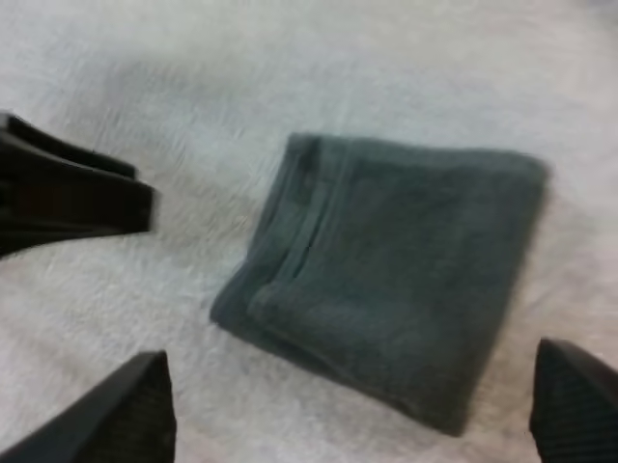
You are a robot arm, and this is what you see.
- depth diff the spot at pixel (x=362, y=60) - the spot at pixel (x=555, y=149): 1.9 in
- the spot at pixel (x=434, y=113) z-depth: 12.1 in
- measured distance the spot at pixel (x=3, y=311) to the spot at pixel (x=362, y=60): 10.3 in
